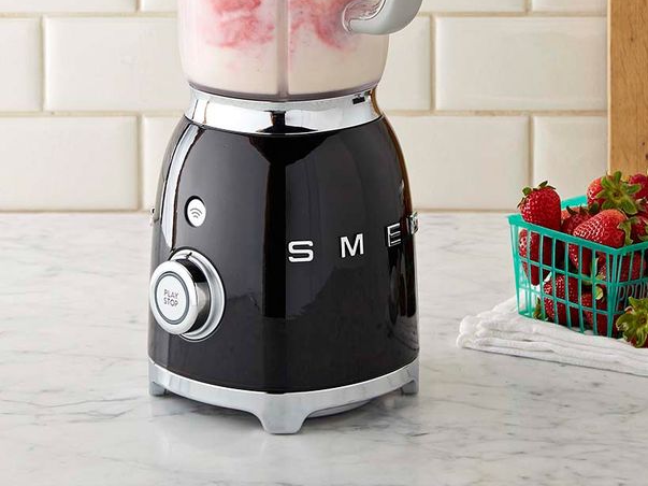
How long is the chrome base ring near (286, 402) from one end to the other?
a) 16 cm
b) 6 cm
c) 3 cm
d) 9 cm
a) 16 cm
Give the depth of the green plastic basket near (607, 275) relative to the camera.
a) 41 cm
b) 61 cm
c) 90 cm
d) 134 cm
d) 134 cm
